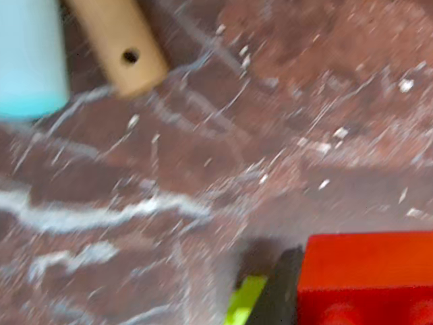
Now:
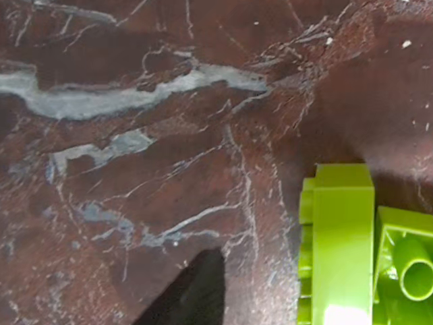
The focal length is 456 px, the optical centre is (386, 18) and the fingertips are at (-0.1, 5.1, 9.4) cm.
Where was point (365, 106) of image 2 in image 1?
[286, 232]
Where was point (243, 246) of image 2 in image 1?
out of view
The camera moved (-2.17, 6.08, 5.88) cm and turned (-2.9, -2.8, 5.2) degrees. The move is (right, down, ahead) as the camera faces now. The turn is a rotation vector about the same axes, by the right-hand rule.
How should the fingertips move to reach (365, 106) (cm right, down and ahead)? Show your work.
In image 1: (286, 232)
Lens distortion: small, but non-square pixels can throw off triangulation
Estimated depth ~ 17.9 cm
Right of the camera ~ -0.8 cm
Down from the camera ~ 3.2 cm
From the fingertips = (right, down, depth) - fingertips = (-0.8, 3.2, 17.9) - (-0.1, 5.1, 9.4) = (-0.7, -1.9, 8.5) cm
Between the fingers? no
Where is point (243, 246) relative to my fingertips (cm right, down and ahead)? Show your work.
In image 1: out of view, so can't triangulate
Estimated depth ~ 17.0 cm
Right of the camera ~ -5.3 cm
Down from the camera ~ 7.9 cm
From the fingertips = (right, down, depth) - fingertips = (-5.3, 7.9, 17.0) - (-0.1, 5.1, 9.4) = (-5.2, 2.8, 7.6) cm
Between the fingers? no
